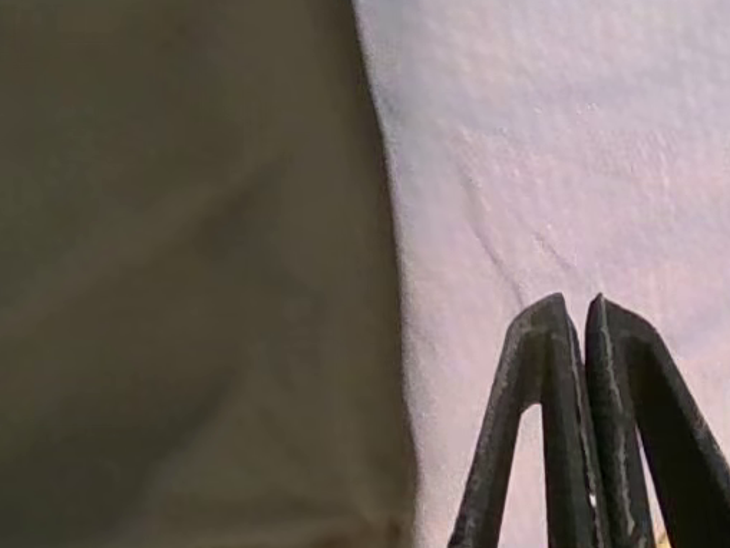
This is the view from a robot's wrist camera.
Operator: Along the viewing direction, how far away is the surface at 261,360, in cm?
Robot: about 29.4 cm
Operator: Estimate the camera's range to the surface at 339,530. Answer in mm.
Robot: about 322 mm
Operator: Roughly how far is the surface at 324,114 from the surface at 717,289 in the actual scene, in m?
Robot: about 0.164 m
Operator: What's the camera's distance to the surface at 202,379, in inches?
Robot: about 11.7 in
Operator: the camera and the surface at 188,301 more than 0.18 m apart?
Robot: yes
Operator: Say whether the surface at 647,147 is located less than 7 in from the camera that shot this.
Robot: no
